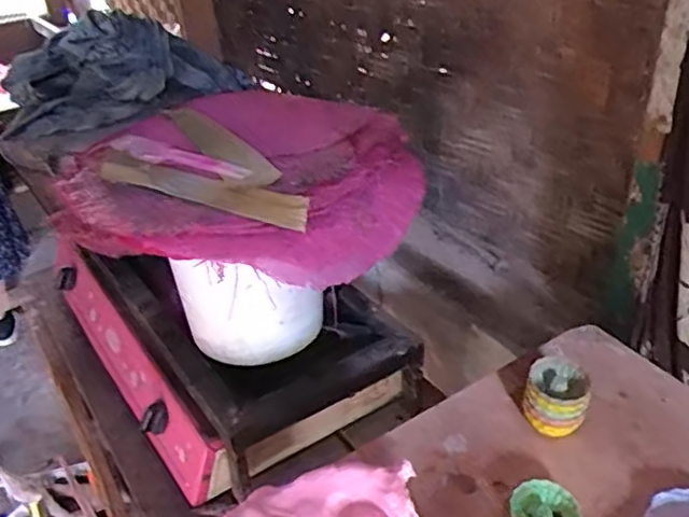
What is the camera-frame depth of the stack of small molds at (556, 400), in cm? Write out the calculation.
Opposite edges: (556, 354), (556, 437)
Physical size across the view ≈ 8.8 cm
Size in the image = 437 − 354 = 83 px
Focal length ≈ 680 px
Distance from the camera = focal length × physical size / size in the image = 680 × 8.8 / 83 = 72.1 cm
